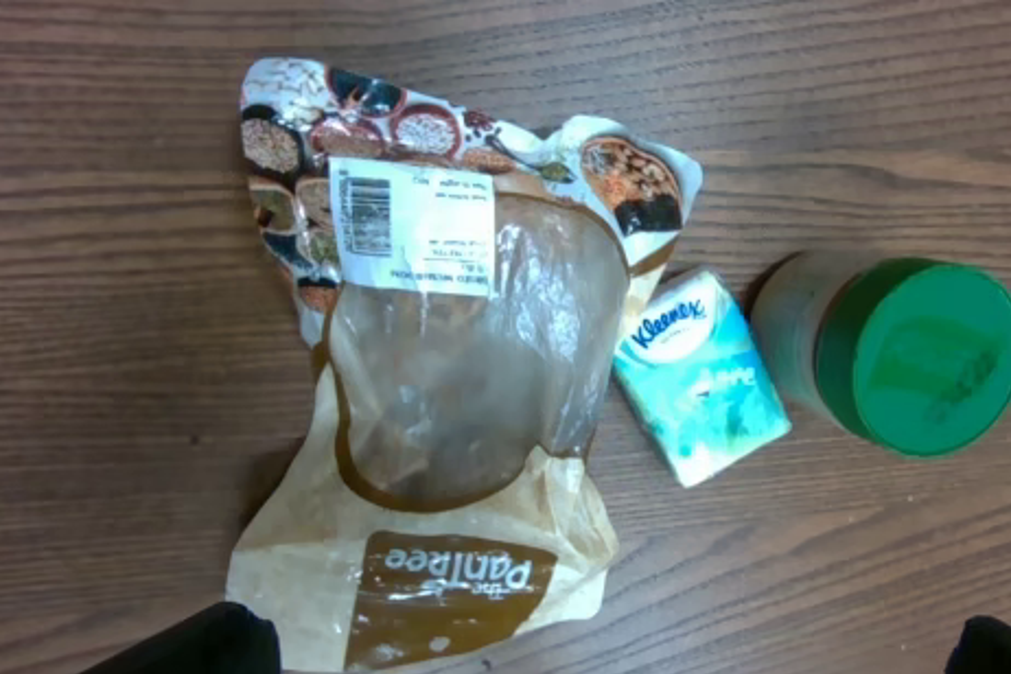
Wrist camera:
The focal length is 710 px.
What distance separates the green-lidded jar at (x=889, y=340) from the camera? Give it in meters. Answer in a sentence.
The green-lidded jar at (x=889, y=340) has a depth from the camera of 0.230 m.
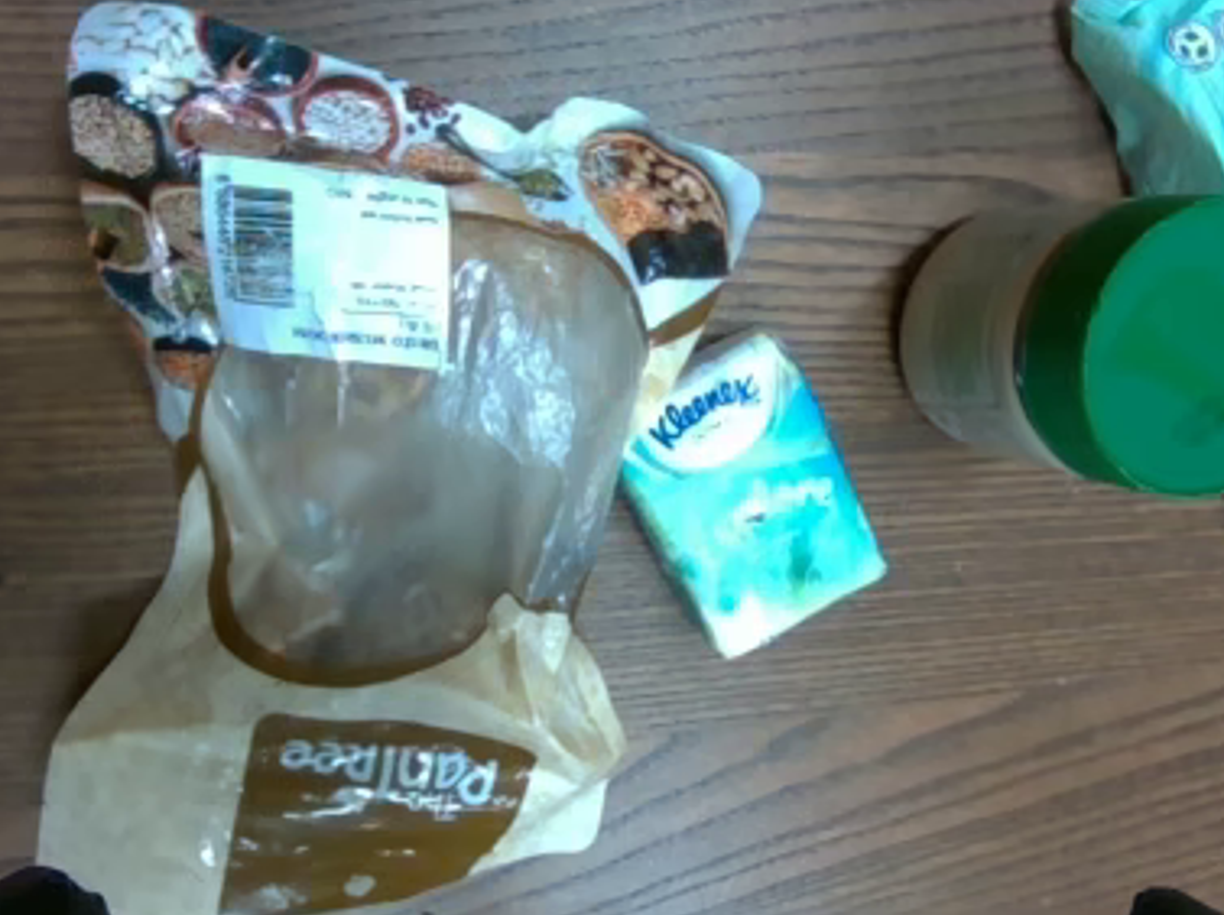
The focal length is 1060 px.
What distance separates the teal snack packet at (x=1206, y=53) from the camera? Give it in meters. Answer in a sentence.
The teal snack packet at (x=1206, y=53) has a depth from the camera of 0.272 m.
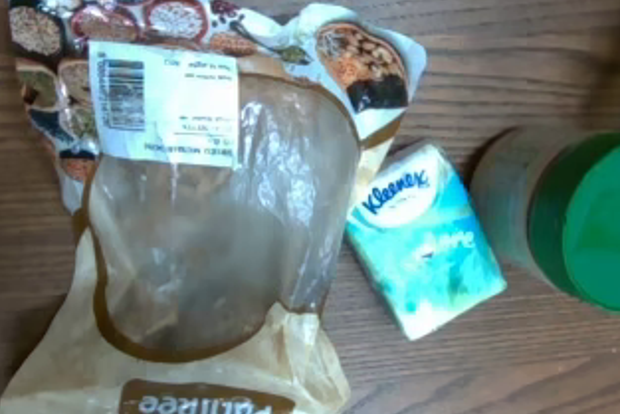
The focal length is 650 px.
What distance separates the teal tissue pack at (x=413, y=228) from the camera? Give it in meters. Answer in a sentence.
The teal tissue pack at (x=413, y=228) has a depth from the camera of 0.275 m.
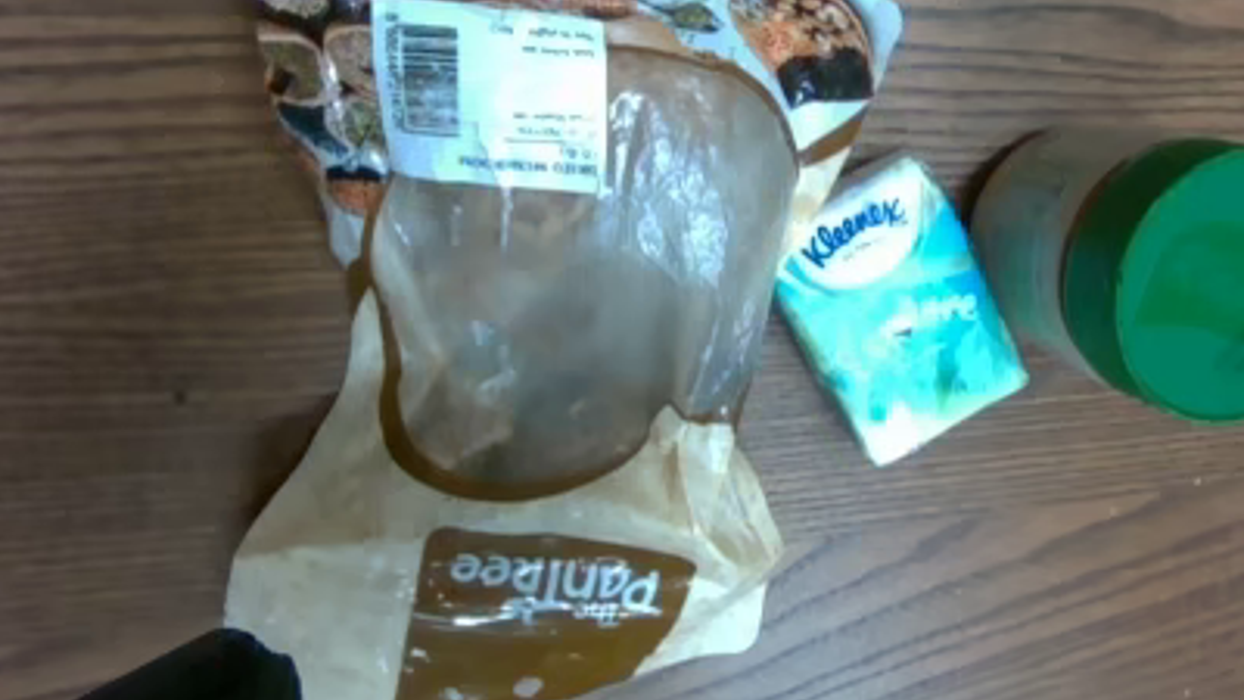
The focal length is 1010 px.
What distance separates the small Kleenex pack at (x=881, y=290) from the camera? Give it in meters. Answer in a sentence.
The small Kleenex pack at (x=881, y=290) has a depth from the camera of 0.275 m.
